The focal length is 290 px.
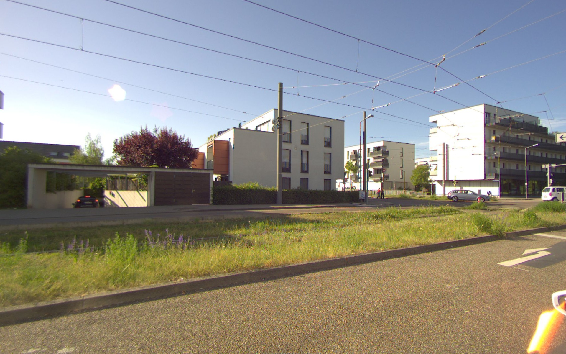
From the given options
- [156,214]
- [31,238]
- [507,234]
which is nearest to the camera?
[31,238]

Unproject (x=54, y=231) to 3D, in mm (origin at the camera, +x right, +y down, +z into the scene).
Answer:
(-6696, 1463, 8444)

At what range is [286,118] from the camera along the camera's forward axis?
3008 cm

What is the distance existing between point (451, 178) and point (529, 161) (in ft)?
71.3

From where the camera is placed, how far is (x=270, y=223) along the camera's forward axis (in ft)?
35.3

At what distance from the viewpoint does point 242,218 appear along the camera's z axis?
40.7 ft

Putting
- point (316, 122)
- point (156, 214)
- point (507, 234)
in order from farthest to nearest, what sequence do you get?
point (316, 122)
point (156, 214)
point (507, 234)

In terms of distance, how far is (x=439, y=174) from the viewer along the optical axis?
5984 centimetres

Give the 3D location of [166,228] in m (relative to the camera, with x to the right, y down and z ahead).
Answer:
(-3.82, 1.51, 9.31)

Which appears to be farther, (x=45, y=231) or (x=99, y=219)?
(x=99, y=219)

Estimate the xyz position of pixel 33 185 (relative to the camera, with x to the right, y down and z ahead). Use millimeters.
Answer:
(-15190, 398, 17538)

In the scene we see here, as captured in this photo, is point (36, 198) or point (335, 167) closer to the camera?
point (36, 198)

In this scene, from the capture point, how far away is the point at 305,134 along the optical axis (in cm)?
3143

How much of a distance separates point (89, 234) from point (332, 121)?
28591 mm

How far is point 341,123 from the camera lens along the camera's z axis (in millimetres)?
34054

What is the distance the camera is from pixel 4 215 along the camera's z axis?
13092 millimetres

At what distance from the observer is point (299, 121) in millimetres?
30908

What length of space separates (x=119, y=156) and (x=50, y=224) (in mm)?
22978

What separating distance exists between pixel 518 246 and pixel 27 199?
2291cm

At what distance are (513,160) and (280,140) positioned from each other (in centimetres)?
5447

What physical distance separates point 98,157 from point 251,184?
40.2 meters

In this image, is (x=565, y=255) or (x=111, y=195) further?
(x=111, y=195)

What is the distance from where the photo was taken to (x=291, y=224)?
10.5 m
